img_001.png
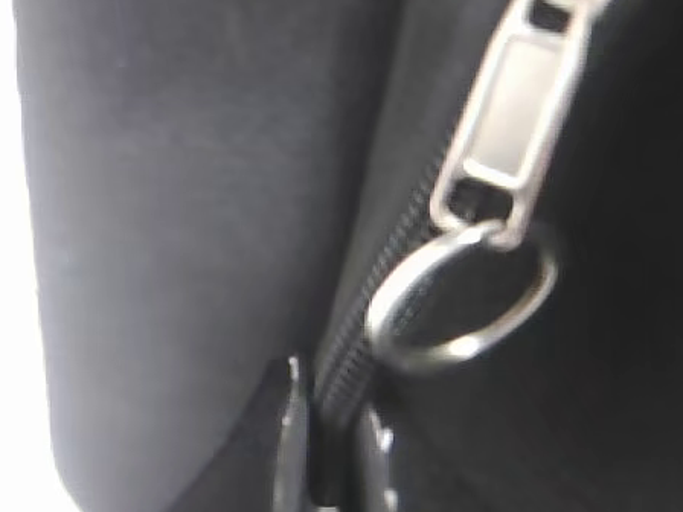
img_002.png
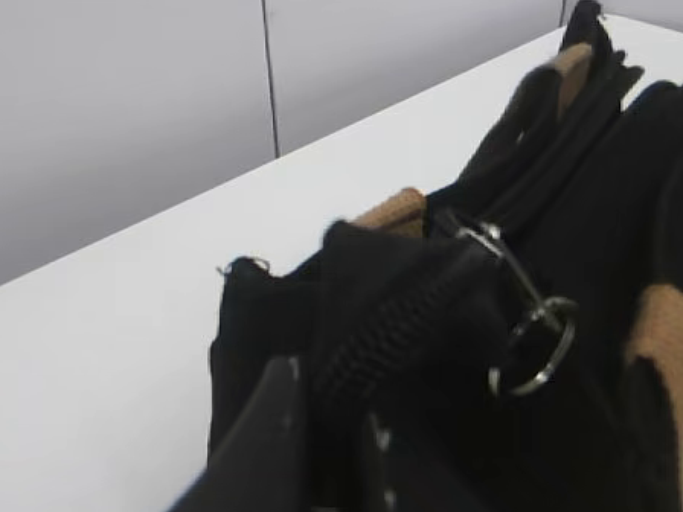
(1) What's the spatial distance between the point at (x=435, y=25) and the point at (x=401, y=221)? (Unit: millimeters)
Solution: 582
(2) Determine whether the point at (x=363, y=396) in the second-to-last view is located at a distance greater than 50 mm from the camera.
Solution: yes
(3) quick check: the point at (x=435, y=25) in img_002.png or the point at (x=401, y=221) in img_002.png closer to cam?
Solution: point at (x=401, y=221) in img_002.png
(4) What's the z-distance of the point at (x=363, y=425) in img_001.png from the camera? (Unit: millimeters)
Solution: 97
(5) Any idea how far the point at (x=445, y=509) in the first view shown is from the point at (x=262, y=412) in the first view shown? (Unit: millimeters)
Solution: 30
